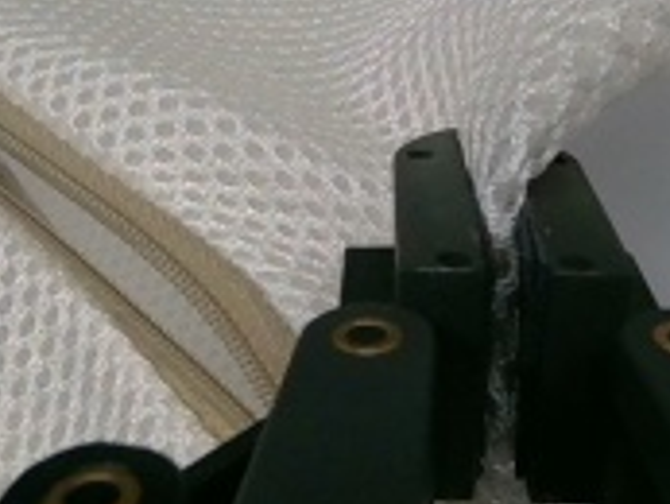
Operator: Please tell me the depth of the point at (218, 265) as seen from the camera. Report lengths in inches. Return JSON.
Robot: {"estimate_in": 4.3}
Operator: Please tell me the depth of the point at (319, 412) as seen from the camera. Report lengths in inches. Return JSON.
Robot: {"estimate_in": 2.6}
Operator: Please tell me the depth of the point at (195, 424) as seen from the camera. Report lengths in inches. Return JSON.
Robot: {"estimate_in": 4.1}
Operator: Please tell me the depth of the point at (513, 157) as seen from the camera. Report lengths in inches. Return JSON.
Robot: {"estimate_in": 3.8}
Operator: Please tell me the depth of the point at (455, 180) as seen from the camera. Report lengths in inches. Return JSON.
Robot: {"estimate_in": 3.7}
Operator: Please tell me the depth of the point at (238, 114) as seen from the camera. Report lengths in inches. Return JSON.
Robot: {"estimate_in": 4.9}
